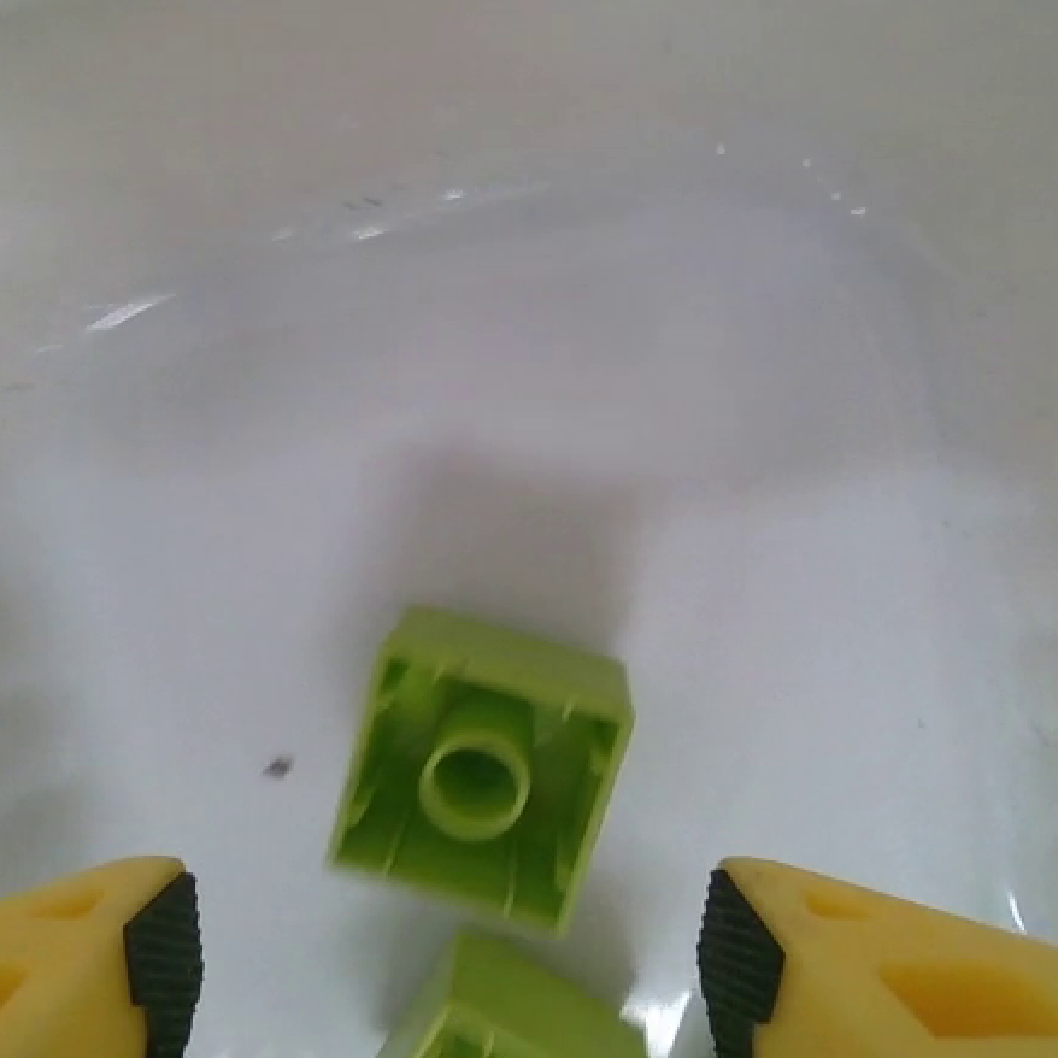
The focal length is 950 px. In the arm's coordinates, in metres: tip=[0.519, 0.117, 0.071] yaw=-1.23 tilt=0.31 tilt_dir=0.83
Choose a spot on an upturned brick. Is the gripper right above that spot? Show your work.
Upturned brick: at (485, 772)
Where the gripper would land: (479, 794)
Offset right in the picture ≈ 0.000 m
Offset up in the picture ≈ 0.001 m
Picture right, in the arm's axes = (cos(yaw), sin(yaw)) = (cos(-1.23), sin(-1.23)) = (0.334, -0.942)
Picture up, in the arm's axes = (-sin(yaw), cos(yaw)) = (0.942, 0.334)
Move = offset right × picture right + offset up × picture up = 0.000 × (0.334, -0.942) + 0.001 × (0.942, 0.334) = (0.001, 0.000) m
Goal = tip + move = (0.519, 0.117) + (0.001, 0.000) = (0.520, 0.117) m
Distance to move = √(0.001² + 0.000²) = 0.001 m
Lined up (within 0.02 m)? 0.001 < 0.02, so yes
